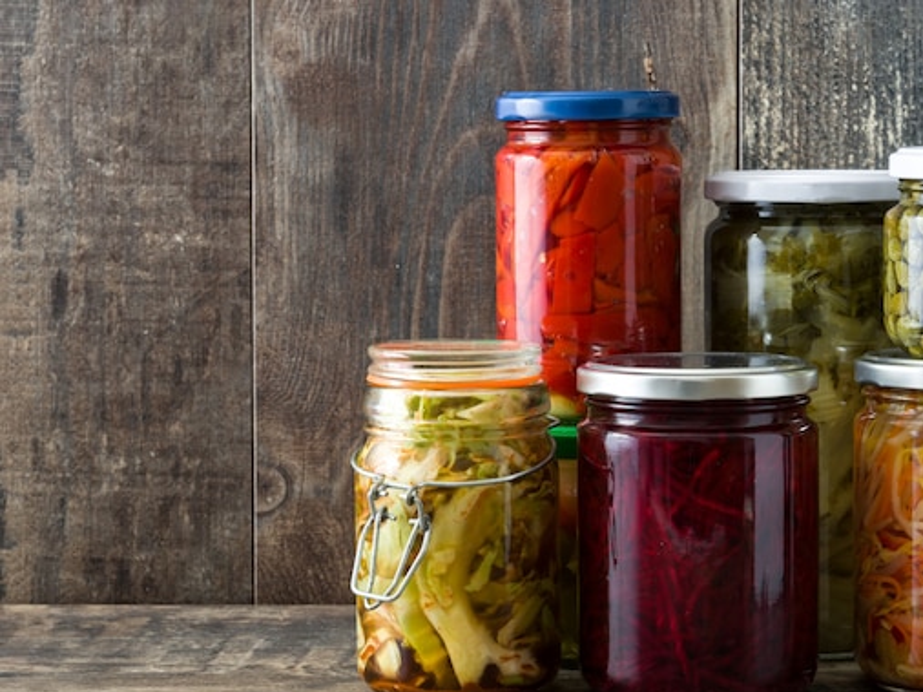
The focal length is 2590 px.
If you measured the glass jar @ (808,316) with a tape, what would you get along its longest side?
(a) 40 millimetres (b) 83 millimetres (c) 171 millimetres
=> (c) 171 millimetres
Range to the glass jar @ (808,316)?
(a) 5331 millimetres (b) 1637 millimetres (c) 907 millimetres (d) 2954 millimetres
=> (c) 907 millimetres
